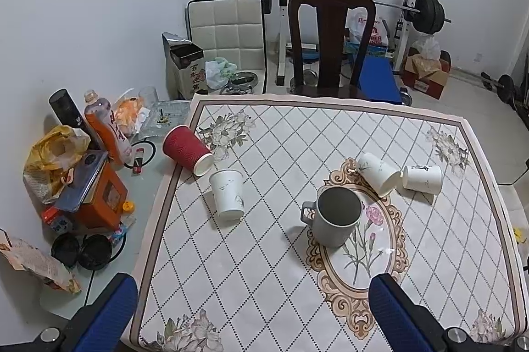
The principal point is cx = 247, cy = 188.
where is the grey mug relative to the camera? answer as x, y, z in millimetres, using x right, y down, z forward. -> [162, 28, 501]
